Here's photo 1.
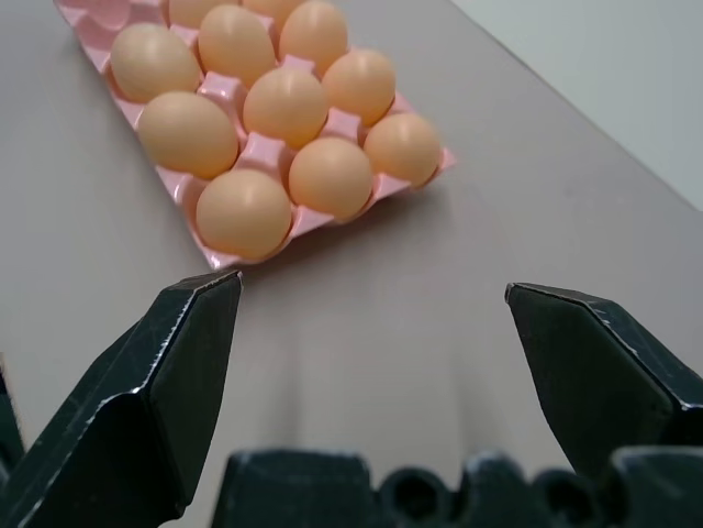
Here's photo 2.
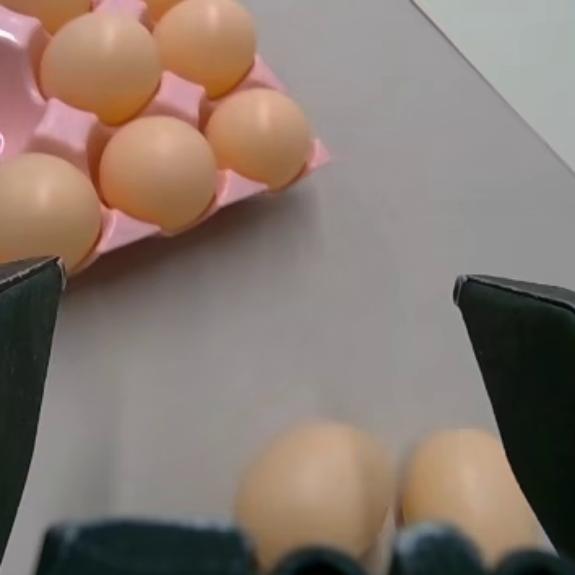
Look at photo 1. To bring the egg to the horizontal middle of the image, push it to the right.
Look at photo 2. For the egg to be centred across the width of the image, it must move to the right.
